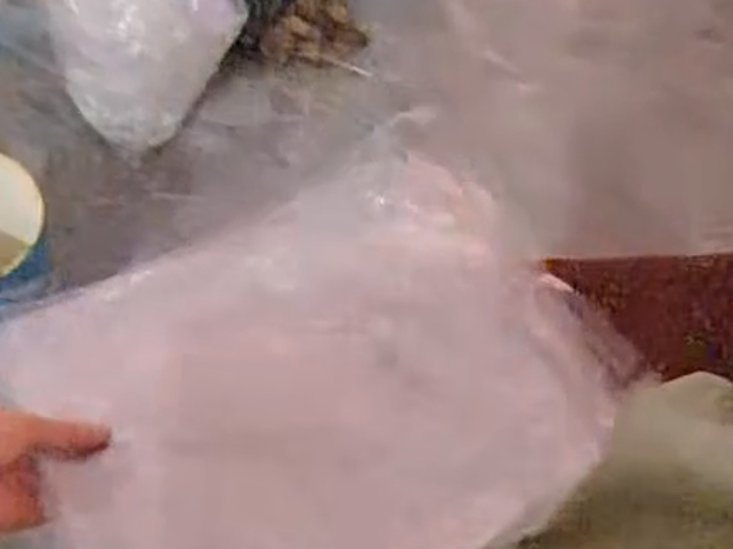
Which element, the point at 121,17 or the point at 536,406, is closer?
the point at 536,406

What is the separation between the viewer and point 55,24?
1710 mm

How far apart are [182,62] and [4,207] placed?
1.247ft

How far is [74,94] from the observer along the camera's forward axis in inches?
71.03

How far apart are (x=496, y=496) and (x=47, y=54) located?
132.0 cm

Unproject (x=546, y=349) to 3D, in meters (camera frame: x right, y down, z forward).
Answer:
(0.125, 0.052, 0.737)

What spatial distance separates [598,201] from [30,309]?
1.852 meters

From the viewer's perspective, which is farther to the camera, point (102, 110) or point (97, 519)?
point (102, 110)

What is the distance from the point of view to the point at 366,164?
1.885 metres

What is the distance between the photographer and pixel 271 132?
75.35 inches

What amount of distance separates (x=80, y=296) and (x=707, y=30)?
1.864m

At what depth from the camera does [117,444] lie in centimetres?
71.7

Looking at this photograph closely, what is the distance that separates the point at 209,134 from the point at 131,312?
3.913 ft

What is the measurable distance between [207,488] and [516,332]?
9.45 inches

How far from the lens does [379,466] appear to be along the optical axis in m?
0.720

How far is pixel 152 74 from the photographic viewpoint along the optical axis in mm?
1704

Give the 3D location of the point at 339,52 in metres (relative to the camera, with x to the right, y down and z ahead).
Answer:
(-0.049, -0.395, 1.934)

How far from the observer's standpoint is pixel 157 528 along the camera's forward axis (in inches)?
27.34

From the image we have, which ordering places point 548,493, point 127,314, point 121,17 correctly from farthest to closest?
point 121,17
point 127,314
point 548,493

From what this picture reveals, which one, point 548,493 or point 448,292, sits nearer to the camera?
point 548,493

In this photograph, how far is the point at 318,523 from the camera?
70.3 centimetres

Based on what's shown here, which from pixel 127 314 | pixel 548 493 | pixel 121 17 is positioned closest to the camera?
pixel 548 493

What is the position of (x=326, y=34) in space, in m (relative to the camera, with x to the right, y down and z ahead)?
(-0.073, -0.428, 1.937)
